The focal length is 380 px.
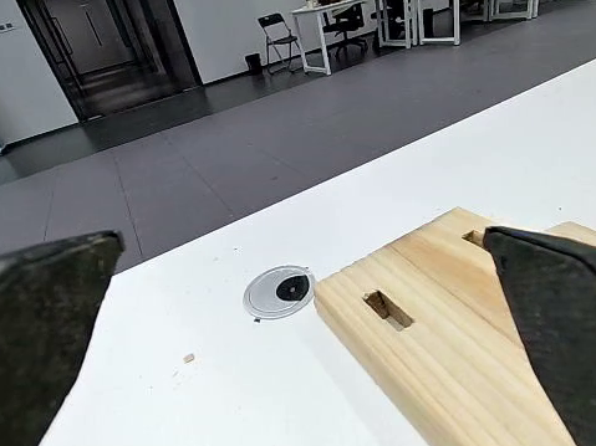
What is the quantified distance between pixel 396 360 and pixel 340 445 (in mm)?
53

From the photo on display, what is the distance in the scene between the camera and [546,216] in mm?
316

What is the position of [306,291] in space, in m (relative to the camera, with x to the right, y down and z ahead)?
(0.007, 0.056, 0.308)

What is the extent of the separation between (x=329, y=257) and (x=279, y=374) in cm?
12.5

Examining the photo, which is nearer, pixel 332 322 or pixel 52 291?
pixel 52 291

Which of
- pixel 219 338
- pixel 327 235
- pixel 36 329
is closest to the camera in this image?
pixel 36 329

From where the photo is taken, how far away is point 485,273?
0.23 meters

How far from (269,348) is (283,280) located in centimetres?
7.5

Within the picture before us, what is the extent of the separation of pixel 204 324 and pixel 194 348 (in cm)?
2.3

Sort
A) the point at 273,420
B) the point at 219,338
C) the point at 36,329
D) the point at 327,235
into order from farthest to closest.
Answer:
1. the point at 327,235
2. the point at 219,338
3. the point at 273,420
4. the point at 36,329

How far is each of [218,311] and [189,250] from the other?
0.11 m

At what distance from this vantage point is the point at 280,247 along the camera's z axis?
1.237ft

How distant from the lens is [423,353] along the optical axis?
0.20m

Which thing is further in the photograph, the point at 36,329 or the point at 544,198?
the point at 544,198

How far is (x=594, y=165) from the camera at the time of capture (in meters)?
0.37

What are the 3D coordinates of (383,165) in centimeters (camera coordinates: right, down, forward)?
(11.2, -7.5, 48.4)

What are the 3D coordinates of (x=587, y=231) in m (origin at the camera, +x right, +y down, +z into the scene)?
(0.218, 0.006, 0.269)

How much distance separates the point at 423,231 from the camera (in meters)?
0.29

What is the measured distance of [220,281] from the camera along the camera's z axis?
350 mm

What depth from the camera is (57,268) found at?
0.249 feet

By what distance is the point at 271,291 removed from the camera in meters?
0.32

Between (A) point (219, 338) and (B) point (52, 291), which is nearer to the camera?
(B) point (52, 291)

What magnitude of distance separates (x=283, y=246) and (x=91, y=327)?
0.29 meters
